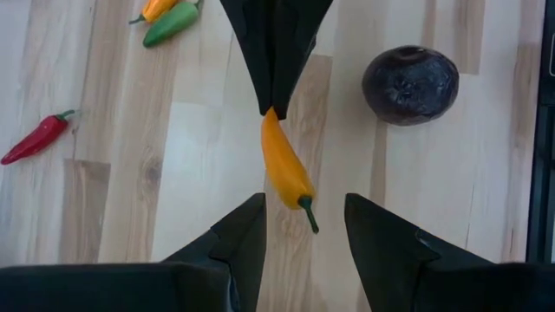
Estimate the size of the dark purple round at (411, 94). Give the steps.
Real span: about 5.6 cm
Endpoints: (411, 46), (411, 124)
Apparent span = 124 - 46 = 78 px
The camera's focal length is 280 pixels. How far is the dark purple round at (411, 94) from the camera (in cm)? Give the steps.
Depth = focal length * real span / apparent span = 280 * 5.6 / 78 = 20.1 cm
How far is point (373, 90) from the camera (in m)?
0.205
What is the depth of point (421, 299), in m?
0.058
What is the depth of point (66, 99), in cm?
23.7
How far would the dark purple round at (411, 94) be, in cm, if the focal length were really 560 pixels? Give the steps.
Depth = focal length * real span / apparent span = 560 * 5.6 / 78 = 40.2 cm
